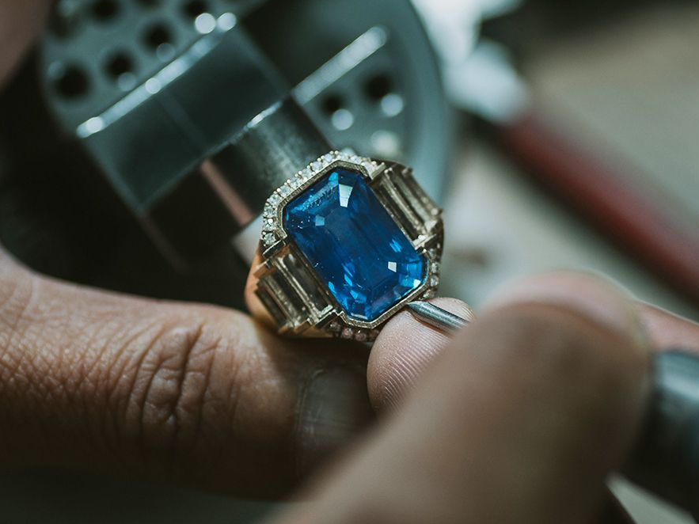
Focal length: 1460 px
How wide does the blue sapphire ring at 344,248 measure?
about 1.0 in
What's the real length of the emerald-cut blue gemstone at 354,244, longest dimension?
about 0.7 in
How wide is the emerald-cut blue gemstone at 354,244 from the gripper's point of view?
about 0.4 in
